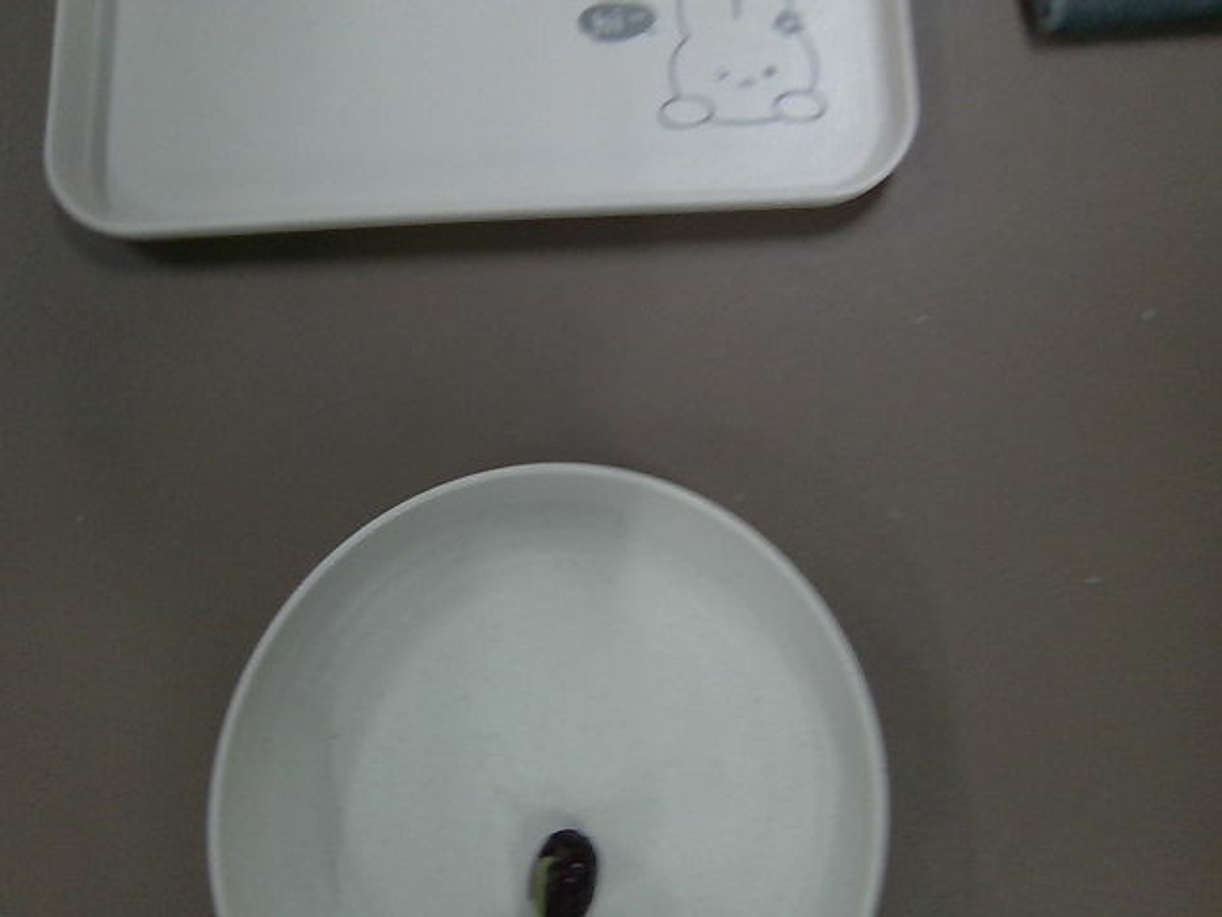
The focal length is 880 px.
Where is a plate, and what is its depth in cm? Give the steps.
Pixel: (548, 648)
Edges: (237, 690), (865, 690)
Size in pixels = 865 - 237 = 628 px
Actual size ≈ 18.6 cm
Distance from the camera = focal length * actual size / size in pixels = 880 * 18.6 / 628 = 26.1 cm
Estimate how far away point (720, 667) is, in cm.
28.2
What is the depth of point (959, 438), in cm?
30.1
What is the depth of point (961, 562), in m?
0.293
